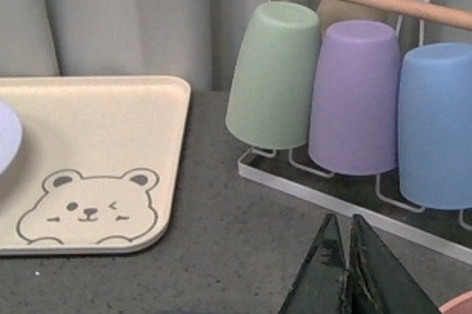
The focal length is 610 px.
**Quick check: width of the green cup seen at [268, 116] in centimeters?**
Approx. 6.6 cm.

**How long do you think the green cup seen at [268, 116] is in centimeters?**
Approx. 12.2 cm.

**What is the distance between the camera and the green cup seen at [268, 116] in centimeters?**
Approx. 49.8 cm.

